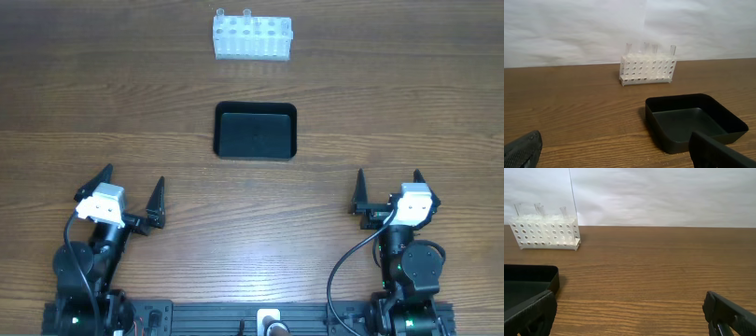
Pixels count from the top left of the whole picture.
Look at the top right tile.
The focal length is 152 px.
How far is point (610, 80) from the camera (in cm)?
51.8
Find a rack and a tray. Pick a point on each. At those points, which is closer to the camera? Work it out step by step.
Rack: at (647, 70), depth ≈ 48.9 cm
Tray: at (694, 122), depth ≈ 36.0 cm
Compare the depths: 36.0 < 48.9
Closer to the camera: tray
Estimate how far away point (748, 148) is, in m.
0.30
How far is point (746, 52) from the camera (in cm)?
80.3
